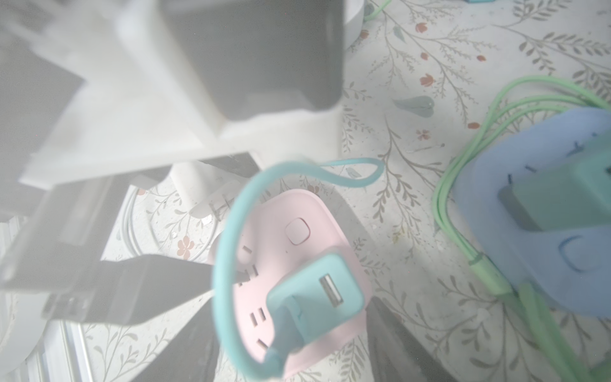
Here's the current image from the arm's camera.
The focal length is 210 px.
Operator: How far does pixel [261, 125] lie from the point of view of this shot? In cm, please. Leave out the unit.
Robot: 5.1
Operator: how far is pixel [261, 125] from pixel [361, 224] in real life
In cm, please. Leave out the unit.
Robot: 13.9
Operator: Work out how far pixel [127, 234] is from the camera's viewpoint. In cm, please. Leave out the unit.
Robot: 20.9
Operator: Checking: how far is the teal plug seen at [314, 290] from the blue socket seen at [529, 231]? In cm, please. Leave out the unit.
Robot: 12.8
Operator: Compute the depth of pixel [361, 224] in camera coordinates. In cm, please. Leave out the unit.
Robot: 16.9
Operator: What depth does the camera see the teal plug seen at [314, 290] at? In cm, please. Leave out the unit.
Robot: 9.3
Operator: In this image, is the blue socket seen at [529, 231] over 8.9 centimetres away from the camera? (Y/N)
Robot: Y.
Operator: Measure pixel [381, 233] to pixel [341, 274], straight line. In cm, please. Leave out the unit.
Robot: 8.6
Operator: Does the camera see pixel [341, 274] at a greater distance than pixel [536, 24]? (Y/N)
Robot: N.
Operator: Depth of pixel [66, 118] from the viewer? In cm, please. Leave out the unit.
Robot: 6.4
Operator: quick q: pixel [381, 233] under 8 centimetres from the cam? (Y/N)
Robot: N.
